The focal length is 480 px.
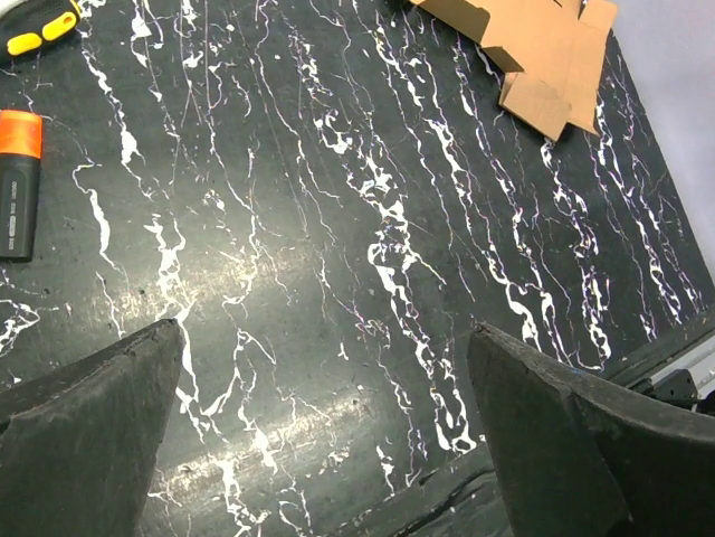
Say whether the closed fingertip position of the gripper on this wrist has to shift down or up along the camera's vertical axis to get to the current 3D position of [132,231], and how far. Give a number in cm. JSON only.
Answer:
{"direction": "up", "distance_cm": 4.8}

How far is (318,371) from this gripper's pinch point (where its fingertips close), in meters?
0.27

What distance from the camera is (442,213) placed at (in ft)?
1.68

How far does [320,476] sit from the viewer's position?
391 millimetres

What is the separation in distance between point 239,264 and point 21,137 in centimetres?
17.9

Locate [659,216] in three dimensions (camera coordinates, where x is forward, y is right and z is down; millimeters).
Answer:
(694, 422, -72)

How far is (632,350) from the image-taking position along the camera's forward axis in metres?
0.61

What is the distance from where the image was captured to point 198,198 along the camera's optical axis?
1.284 feet

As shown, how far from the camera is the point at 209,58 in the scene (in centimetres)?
42.3

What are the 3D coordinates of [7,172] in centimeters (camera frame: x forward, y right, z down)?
(31.8, -24.2, -6.6)

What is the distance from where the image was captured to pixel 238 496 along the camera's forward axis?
358 millimetres

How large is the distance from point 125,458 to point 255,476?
287 millimetres

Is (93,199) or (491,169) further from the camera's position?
(491,169)

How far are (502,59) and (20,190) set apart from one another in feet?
1.69

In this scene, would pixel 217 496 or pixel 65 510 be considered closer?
pixel 65 510

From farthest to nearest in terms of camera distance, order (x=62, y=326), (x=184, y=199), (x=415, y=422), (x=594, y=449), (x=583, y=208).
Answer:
(x=583, y=208) > (x=415, y=422) > (x=184, y=199) > (x=62, y=326) > (x=594, y=449)

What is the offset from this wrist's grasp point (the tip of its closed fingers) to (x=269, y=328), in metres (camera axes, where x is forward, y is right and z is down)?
(0.249, -0.062, 0.030)

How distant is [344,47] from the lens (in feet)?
1.63

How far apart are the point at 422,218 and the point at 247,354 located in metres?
0.23

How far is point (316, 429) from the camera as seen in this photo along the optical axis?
39.8cm

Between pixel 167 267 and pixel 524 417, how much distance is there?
1.051 ft

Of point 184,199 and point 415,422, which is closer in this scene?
point 184,199

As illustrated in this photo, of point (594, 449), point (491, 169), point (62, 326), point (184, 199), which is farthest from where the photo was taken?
point (491, 169)

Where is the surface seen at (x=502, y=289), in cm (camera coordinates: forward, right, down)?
(52.7, 15.4, 2.2)

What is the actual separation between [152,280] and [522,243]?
396 millimetres

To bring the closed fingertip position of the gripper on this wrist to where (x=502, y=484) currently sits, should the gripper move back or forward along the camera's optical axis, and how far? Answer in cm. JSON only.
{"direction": "back", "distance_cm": 2.4}

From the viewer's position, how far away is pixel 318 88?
47.1 cm
